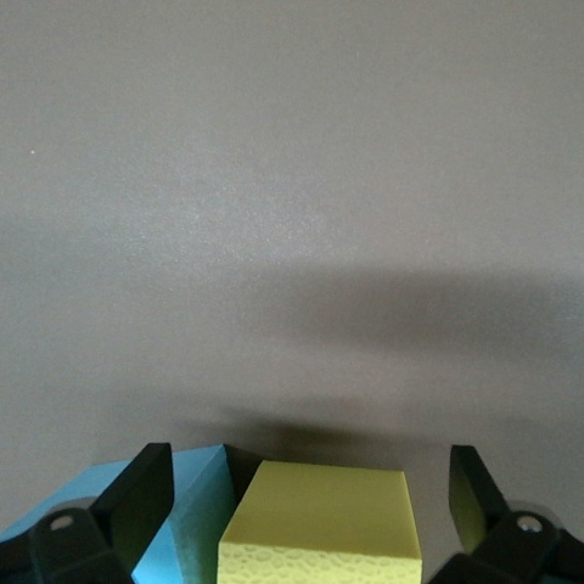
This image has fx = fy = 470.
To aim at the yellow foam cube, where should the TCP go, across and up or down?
left: 0.0 centimeters, then down: 1.0 centimeters
